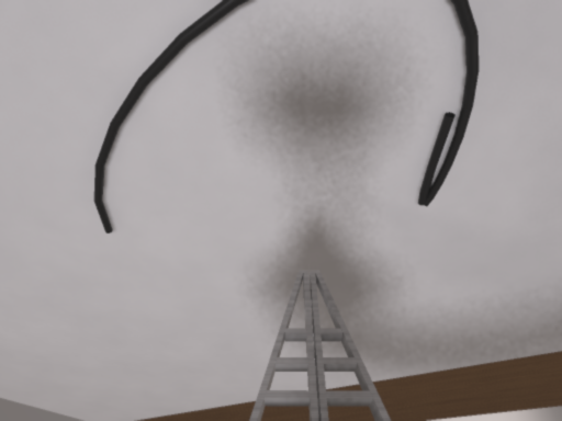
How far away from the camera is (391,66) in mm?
151

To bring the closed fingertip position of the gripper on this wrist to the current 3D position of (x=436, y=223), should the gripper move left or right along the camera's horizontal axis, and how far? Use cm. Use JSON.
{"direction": "right", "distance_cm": 9.0}

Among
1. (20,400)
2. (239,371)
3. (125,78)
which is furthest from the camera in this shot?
(20,400)

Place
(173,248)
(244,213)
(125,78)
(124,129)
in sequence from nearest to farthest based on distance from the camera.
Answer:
(125,78), (124,129), (244,213), (173,248)

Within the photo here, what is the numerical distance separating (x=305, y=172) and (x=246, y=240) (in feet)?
0.241

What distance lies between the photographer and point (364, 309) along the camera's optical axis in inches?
12.07

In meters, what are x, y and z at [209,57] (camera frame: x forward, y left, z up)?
(0.151, 0.032, 0.067)

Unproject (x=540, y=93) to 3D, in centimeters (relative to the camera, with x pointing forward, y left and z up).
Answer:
(15.8, -12.0, 5.4)

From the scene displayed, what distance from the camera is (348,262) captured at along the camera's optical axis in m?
0.257

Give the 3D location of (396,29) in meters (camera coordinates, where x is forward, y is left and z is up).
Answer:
(0.140, -0.047, 0.074)

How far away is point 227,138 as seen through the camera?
0.594ft

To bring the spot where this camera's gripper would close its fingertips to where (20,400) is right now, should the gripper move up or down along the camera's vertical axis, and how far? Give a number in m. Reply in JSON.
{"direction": "down", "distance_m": 0.278}

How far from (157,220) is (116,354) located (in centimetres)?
25.7

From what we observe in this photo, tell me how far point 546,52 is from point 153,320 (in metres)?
0.349

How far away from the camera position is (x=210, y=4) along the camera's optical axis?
13.6 cm

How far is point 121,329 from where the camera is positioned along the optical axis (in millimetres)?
350

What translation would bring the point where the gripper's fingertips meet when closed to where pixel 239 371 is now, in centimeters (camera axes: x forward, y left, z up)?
(29.0, 6.2, -17.4)

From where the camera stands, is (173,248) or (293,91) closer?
(293,91)

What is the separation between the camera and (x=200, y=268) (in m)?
0.267

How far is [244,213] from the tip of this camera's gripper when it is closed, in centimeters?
9.6

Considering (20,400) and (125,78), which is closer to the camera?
(125,78)

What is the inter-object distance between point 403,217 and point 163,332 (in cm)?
26.8

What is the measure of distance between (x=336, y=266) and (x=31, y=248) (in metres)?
0.228

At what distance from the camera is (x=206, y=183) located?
20.4 cm

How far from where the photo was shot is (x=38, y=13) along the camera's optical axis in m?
0.140

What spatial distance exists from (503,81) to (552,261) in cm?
16.5
